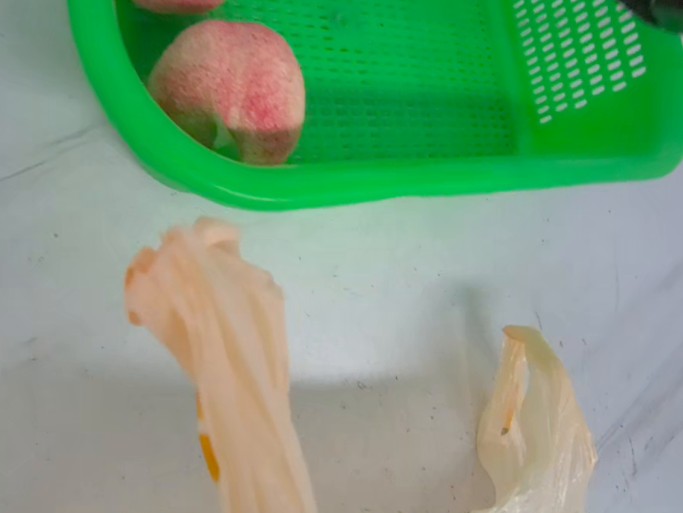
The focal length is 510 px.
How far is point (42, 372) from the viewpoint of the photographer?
200 millimetres

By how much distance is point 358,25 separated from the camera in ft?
1.13

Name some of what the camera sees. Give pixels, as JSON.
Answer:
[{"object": "twisted bag handle", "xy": [230, 379]}]

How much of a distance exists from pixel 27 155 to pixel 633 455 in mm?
465

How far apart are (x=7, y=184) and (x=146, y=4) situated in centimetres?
10.3

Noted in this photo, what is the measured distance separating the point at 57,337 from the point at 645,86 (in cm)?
38.3

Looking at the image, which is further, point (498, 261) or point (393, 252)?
point (498, 261)

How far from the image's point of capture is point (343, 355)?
292 mm

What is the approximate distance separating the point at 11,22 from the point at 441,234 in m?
0.27

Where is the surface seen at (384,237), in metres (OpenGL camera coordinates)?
(0.024, 0.010, -0.328)

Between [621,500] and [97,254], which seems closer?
[97,254]

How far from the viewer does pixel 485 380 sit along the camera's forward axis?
0.35 m

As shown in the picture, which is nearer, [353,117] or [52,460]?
[52,460]

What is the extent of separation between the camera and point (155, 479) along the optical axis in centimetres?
21.9

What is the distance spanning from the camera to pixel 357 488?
28.1 centimetres

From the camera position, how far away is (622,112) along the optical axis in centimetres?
38.2

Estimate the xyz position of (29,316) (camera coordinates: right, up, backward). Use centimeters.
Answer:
(-13.5, -2.4, -20.1)

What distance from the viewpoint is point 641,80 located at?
1.240 ft
